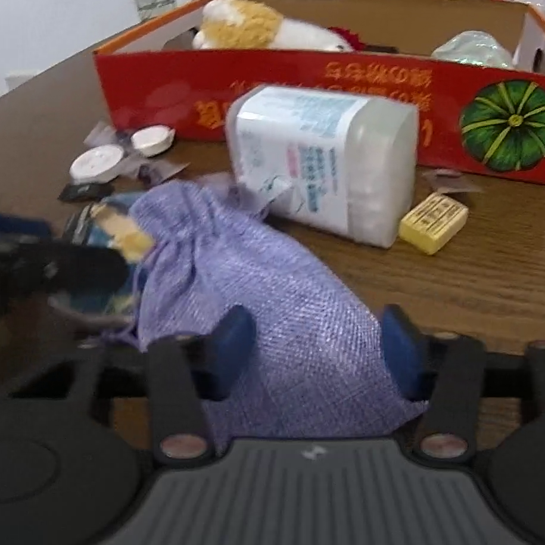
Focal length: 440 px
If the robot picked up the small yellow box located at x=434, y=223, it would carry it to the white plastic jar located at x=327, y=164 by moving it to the left in the frame.
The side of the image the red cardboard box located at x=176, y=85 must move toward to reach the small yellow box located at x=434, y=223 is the right.
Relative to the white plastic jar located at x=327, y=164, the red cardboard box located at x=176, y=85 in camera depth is farther.
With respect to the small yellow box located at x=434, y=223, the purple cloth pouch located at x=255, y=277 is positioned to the left in the frame.
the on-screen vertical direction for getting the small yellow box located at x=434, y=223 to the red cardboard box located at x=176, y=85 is up
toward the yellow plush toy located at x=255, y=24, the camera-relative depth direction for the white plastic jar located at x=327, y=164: farther
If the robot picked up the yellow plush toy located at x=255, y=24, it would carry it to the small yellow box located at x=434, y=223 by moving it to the right in the frame.
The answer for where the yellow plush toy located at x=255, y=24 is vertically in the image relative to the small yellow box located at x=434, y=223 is up.
